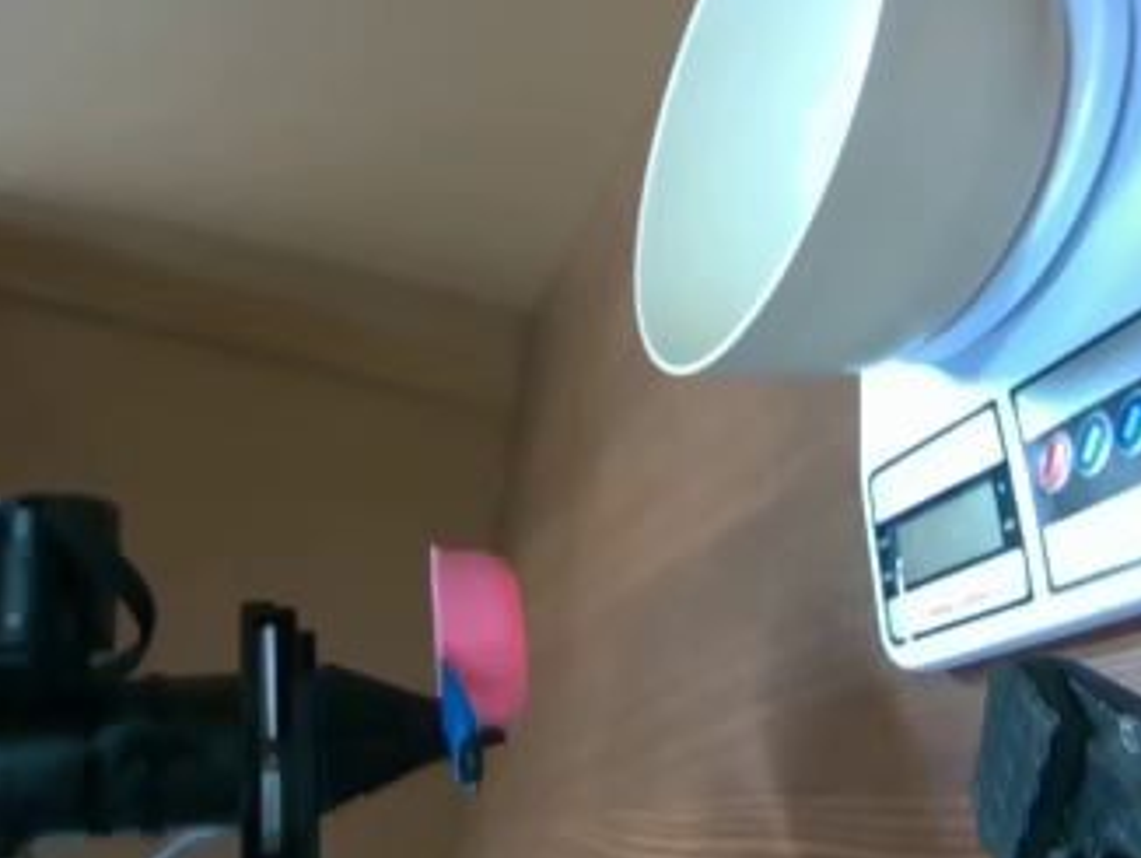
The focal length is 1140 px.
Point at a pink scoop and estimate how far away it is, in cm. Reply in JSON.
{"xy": [470, 576], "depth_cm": 45.1}
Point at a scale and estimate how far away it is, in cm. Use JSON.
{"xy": [1100, 481], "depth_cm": 26.9}
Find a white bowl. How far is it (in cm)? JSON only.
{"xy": [869, 78], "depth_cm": 25.2}
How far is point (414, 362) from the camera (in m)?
1.100
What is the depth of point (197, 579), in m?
0.980
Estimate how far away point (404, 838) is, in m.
0.926
